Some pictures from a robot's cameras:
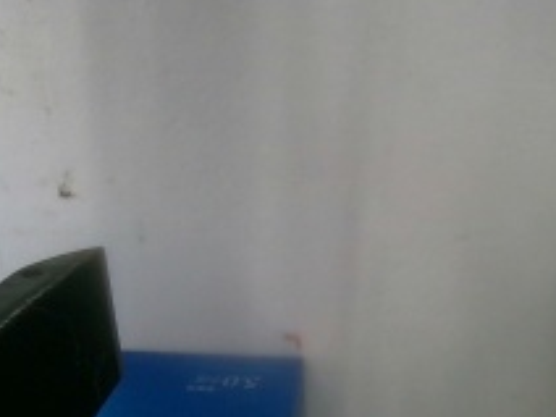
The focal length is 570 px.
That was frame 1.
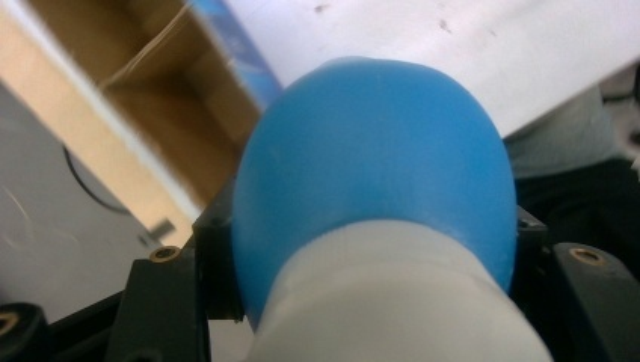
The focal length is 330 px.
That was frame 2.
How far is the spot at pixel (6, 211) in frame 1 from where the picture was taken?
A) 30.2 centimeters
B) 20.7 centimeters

A) 30.2 centimeters

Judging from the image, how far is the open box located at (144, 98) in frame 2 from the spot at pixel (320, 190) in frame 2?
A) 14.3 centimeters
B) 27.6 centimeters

B) 27.6 centimeters

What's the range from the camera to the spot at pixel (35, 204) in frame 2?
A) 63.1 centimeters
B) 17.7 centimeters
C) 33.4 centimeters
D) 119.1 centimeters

D) 119.1 centimeters

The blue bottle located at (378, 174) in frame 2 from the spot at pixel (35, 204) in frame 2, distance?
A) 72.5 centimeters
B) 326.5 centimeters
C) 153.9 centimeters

C) 153.9 centimeters

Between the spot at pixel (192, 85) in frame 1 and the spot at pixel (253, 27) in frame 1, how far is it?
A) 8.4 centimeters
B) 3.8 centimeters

B) 3.8 centimeters

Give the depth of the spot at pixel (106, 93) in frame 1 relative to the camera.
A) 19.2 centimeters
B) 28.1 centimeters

B) 28.1 centimeters

